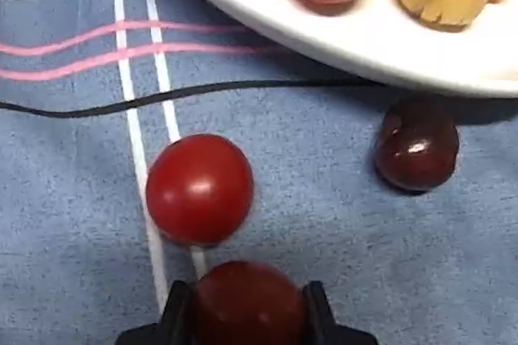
Input: Picture this frame reflected across its horizontal center line. On which side of the dark cherry seen at (417,148), right or left, does the small red tomato seen at (201,181) land?
Output: Left
Input: Is the dark cherry seen at (417,148)'s pixel column index in the image lower than the small red tomato seen at (201,181)'s?
Output: No
Input: If the blue cloth seen at (23,250) had to be moved to sit on the centre marker, should it go right or left?
Output: Right
Input: Right or left: which direction should I push the blue cloth seen at (23,250) to widen its gap from the photo's centre line?
Output: Left
